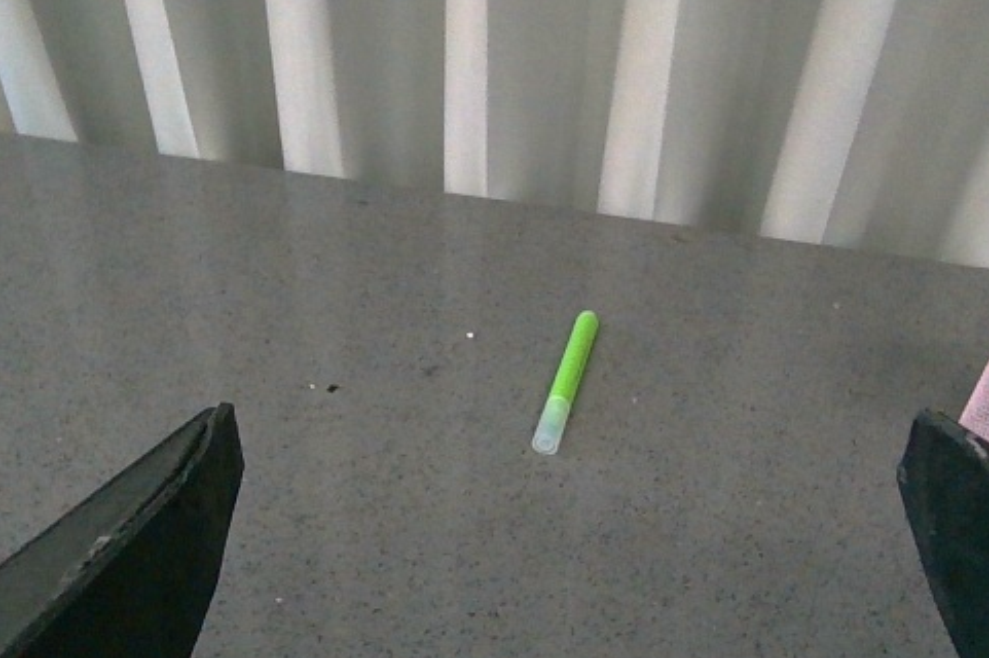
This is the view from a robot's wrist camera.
Q1. How far in front of the tool tip does the green marker seen at (556, 412) sit along the gripper's axis, ignoring sideways offset?
A. 30.9 centimetres B. 45.7 centimetres
A1. A

